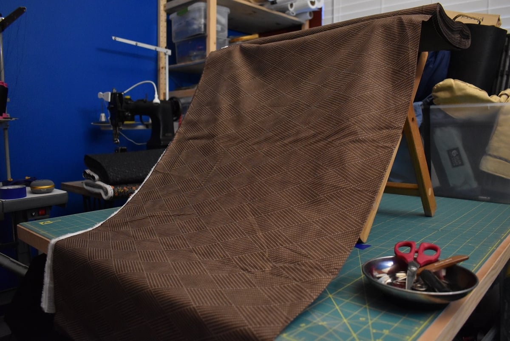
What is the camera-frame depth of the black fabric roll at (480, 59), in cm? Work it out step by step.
Edges: (493, 25), (477, 87)
Actual size across the view ≈ 23.9 cm
Apparent size = √((493 − 477)² + (87 − 25)²) = 64 px
Focal length ≈ 360 px
Distance = focal length × actual size / apparent size = 360 × 23.9 / 64 = 134.4 cm
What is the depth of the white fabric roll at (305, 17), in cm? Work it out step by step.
Edges: (294, 16), (313, 13)
Actual size across the view ≈ 11.6 cm
Apparent size = √((313 − 294)² + (16 − 13)²) = 19 px
Distance = focal length × actual size / apparent size = 360 × 11.6 / 19 = 219.8 cm
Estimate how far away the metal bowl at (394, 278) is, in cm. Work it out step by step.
Edges: (361, 269), (477, 284)
Actual size across the view ≈ 15.9 cm
Apparent size = √((477 − 361)² + (284 − 269)²) = 117 px
Distance = focal length × actual size / apparent size = 360 × 15.9 / 117 = 48.9 cm
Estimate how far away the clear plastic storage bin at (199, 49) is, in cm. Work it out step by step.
Edges: (175, 52), (228, 42)
Actual size across the view ≈ 29.4 cm
Apparent size = √((228 − 175)² + (52 − 42)²) = 54 px
Distance = focal length × actual size / apparent size = 360 × 29.4 / 54 = 196.0 cm
